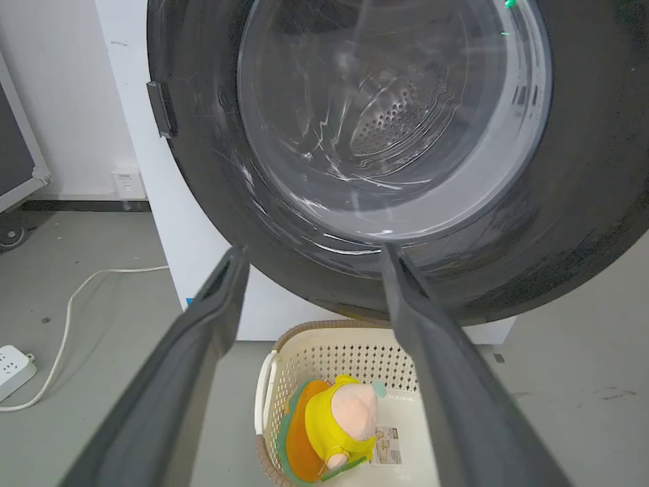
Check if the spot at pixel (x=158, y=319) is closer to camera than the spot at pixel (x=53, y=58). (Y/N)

Y

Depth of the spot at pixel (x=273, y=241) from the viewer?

17.9 in

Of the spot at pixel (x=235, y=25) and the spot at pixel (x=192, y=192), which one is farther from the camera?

the spot at pixel (x=192, y=192)

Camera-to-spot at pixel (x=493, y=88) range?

15.5 in

